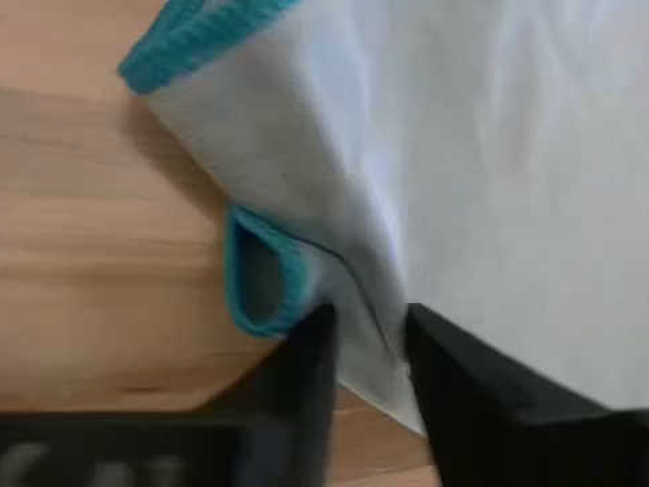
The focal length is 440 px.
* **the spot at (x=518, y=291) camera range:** 13.4 centimetres
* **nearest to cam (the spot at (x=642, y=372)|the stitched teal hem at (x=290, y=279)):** The stitched teal hem at (x=290, y=279)
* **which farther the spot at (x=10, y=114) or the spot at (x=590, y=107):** The spot at (x=590, y=107)
